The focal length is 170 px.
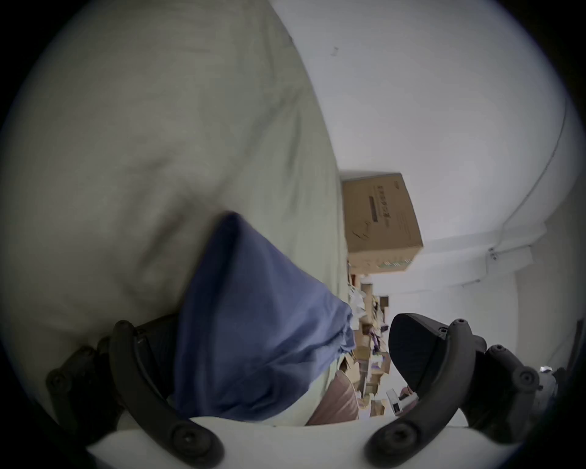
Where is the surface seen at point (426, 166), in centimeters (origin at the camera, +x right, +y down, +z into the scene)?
(98.7, -51.3, 97.5)

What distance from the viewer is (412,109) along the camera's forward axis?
642mm

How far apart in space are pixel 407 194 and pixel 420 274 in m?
2.84

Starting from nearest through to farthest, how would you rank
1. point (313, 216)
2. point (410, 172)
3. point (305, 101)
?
point (313, 216) → point (305, 101) → point (410, 172)

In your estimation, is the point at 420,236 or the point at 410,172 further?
the point at 410,172

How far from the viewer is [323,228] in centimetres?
46.0

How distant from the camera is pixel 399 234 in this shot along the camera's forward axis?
933mm

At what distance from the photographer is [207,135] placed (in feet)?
0.33

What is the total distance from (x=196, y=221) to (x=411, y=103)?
112.9 cm

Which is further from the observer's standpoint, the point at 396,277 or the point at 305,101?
the point at 396,277

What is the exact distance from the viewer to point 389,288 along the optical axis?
3.09 m

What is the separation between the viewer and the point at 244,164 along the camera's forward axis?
0.14 metres

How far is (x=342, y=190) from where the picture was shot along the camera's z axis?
4.061 feet

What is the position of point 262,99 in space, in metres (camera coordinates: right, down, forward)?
(-0.040, -0.178, 0.180)

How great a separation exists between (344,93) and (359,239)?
845mm

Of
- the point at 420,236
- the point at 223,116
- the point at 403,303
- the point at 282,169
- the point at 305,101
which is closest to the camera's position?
the point at 223,116

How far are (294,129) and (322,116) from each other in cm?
68.4

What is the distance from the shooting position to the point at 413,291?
113.17 inches

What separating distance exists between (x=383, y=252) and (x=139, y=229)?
1.08 metres

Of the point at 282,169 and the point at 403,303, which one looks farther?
the point at 403,303

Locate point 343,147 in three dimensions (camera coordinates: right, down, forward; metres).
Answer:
(0.327, -0.567, 1.002)

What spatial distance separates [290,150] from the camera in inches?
10.49

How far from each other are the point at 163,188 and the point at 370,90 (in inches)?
39.92
